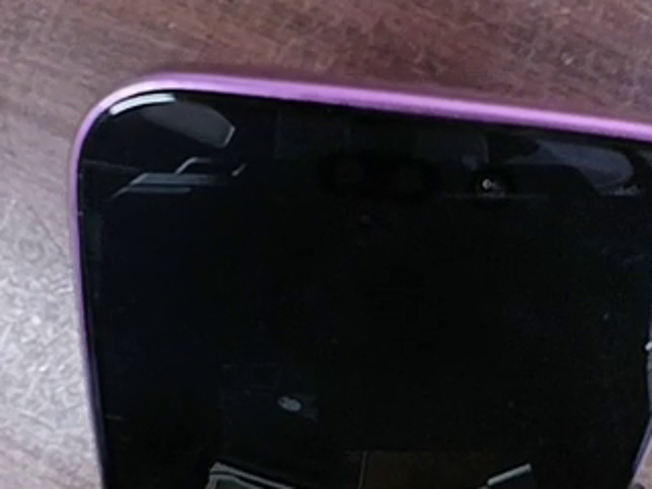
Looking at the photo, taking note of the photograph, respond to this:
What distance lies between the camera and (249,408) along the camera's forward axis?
0.085 meters

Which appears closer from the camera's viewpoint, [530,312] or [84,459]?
[530,312]

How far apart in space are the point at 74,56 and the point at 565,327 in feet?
0.305

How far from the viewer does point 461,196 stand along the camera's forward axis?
0.252 ft

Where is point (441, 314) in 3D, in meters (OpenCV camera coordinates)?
(0.014, 0.008, 0.081)

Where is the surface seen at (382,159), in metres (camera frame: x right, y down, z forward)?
(0.006, -0.009, 0.076)

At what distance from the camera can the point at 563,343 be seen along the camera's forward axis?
0.268 ft

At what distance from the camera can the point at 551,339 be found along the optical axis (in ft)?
0.267

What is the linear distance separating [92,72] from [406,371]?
76 mm

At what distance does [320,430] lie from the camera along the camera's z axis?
3.38 inches

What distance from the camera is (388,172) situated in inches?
3.00

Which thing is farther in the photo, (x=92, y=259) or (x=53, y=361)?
(x=53, y=361)

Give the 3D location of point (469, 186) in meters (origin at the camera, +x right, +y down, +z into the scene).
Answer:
(0.016, -0.006, 0.076)

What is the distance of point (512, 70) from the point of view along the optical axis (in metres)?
0.120

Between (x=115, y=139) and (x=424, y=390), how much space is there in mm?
47

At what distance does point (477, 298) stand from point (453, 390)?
0.041 feet

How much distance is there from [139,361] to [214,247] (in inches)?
0.73

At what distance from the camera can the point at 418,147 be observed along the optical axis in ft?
0.247

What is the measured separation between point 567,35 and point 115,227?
3.52 inches

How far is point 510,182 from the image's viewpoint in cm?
7.6
